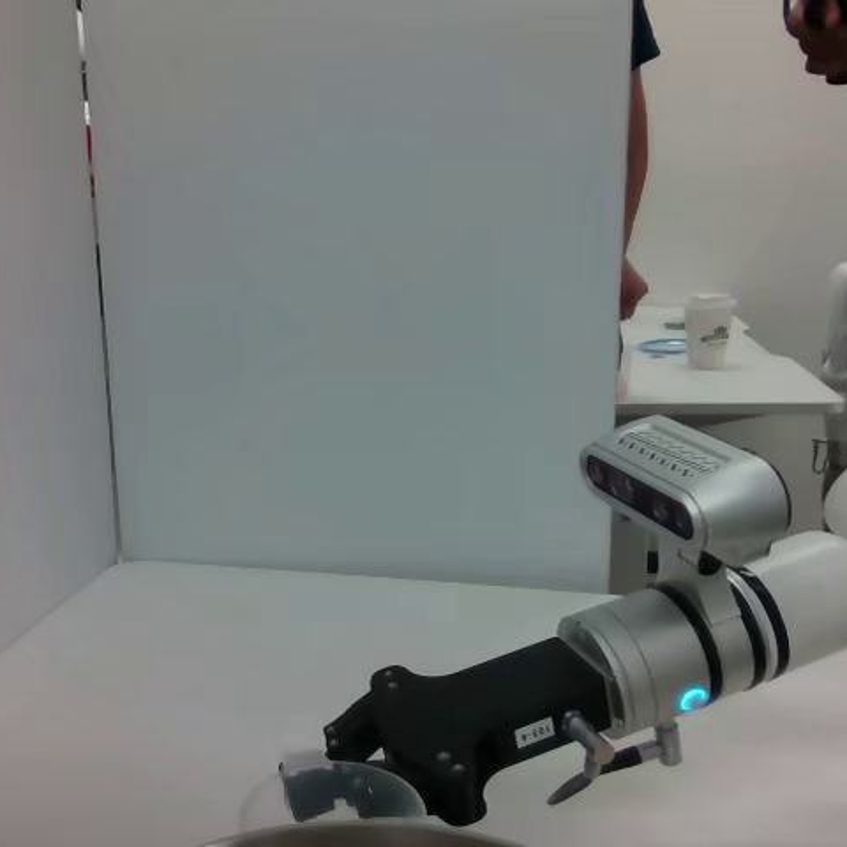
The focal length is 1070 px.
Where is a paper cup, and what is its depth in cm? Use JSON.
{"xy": [706, 329], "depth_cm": 181.2}
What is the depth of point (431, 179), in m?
0.766
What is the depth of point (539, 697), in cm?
44.1
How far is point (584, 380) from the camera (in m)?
0.775
